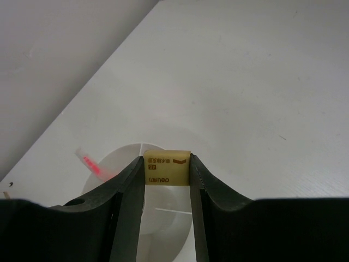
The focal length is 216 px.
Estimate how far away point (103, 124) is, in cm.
42.0
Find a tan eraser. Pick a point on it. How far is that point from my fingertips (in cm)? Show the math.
Where the fingertips would meet: at (168, 160), depth ~ 14.9 cm
Tan eraser: at (166, 170), depth ~ 14.1 cm
Ahead = object depth - fingertip depth = 14.1 - 14.9 = -0.8 cm
Right of the fingertips ~ -0.1 cm
Down from the fingertips ~ 0.6 cm
Straight-line distance = sqrt(ahead**2 + right**2 + down**2) = sqrt((-0.8)**2 + (-0.1)**2 + 0.6**2) = 1.0 cm
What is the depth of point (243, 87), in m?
0.35
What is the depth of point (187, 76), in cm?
39.8
